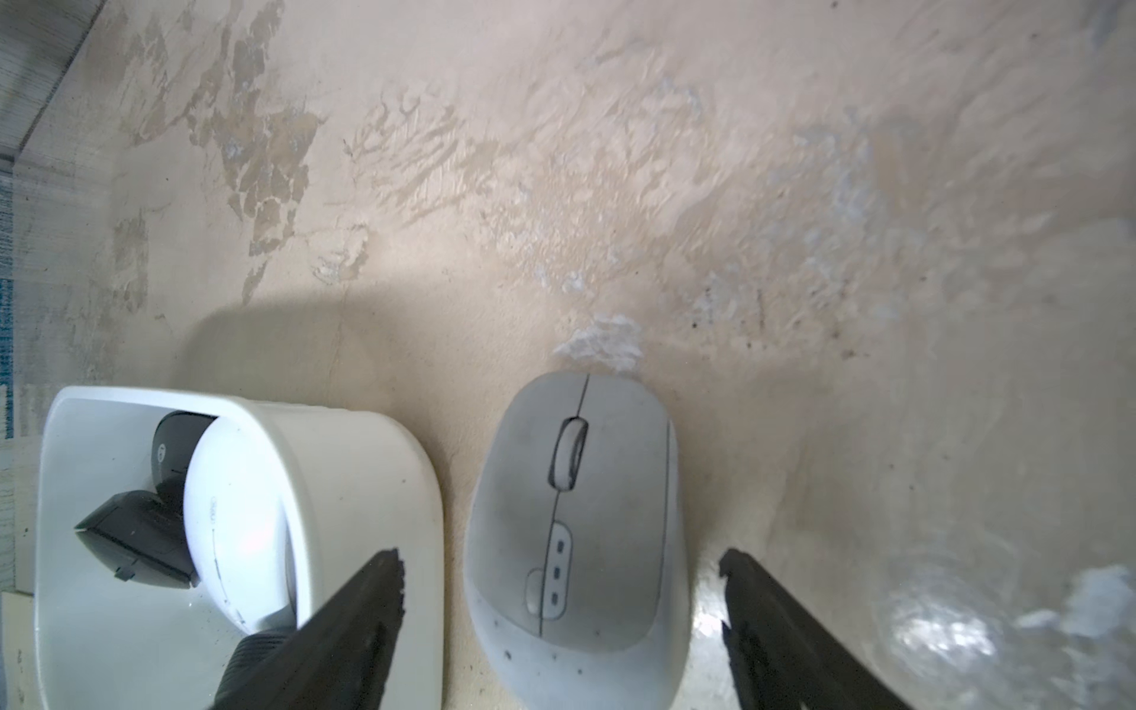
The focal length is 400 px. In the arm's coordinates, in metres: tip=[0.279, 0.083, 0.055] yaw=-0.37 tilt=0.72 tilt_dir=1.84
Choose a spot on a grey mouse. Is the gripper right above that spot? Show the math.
Grey mouse: pixel (577, 523)
Going straight down, the gripper lands at: (578, 566)
Error right in the image ≈ -0.001 m
Error up in the image ≈ 0.009 m
Image right, in the arm's axes = (cos(yaw), sin(yaw)) = (cos(-0.37), sin(-0.37)) = (0.932, -0.362)
Image up, in the arm's axes = (-sin(yaw), cos(yaw)) = (0.362, 0.932)
Move = error right * image right + error up * image up = -0.001 * (0.932, -0.362) + 0.009 * (0.362, 0.932) = (0.002, 0.009) m
Goal = tip + move = (0.279, 0.083) + (0.002, 0.009) = (0.281, 0.092) m
Distance to move = sqrt(0.002^2 + 0.009^2) = 0.009 m
Lined up (within 0.02 m)? 0.009 < 0.02, so yes
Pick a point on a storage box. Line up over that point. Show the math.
Storage box: pixel (368, 442)
Going straight down, the gripper lands at: (578, 566)
Error right in the image ≈ -0.084 m
Error up in the image ≈ 0.024 m
Image right, in the arm's axes = (cos(yaw), sin(yaw)) = (cos(-0.37), sin(-0.37)) = (0.932, -0.362)
Image up, in the arm's axes = (-sin(yaw), cos(yaw)) = (0.362, 0.932)
Move = error right * image right + error up * image up = -0.084 * (0.932, -0.362) + 0.024 * (0.362, 0.932) = (-0.070, 0.053) m
Goal = tip + move = (0.279, 0.083) + (-0.070, 0.053) = (0.209, 0.136) m
Distance to move = sqrt((-0.070)^2 + 0.053^2) = 0.088 m
Lined up before moving (within 0.02 m)? 0.088 >= 0.02, so no
